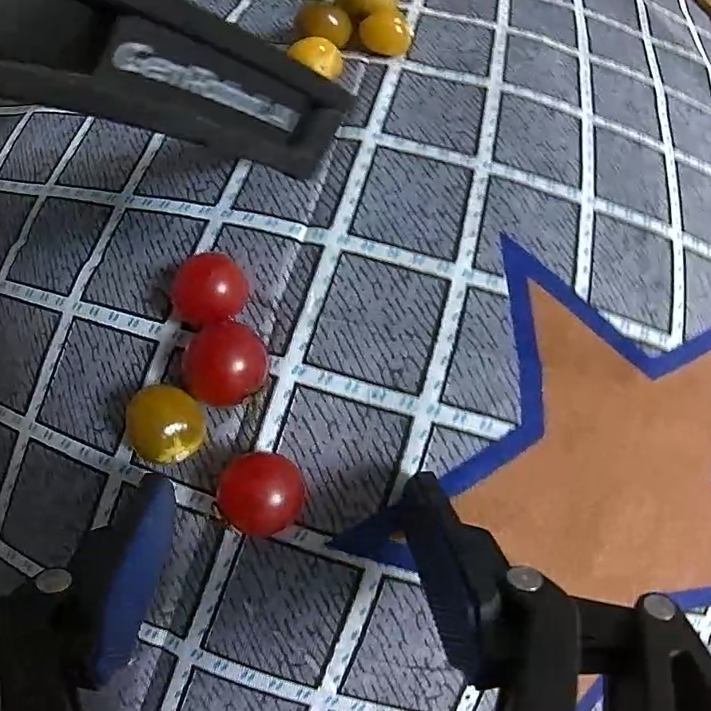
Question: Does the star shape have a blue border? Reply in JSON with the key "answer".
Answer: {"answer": "yes"}

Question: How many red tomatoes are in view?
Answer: Three red tomatoes

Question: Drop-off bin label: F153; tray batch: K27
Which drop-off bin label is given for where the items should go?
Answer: The drop-off bin label is F153.

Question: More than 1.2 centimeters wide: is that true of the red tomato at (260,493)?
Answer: Yes.

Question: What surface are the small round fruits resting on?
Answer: A grey fabric with a pale grid pattern

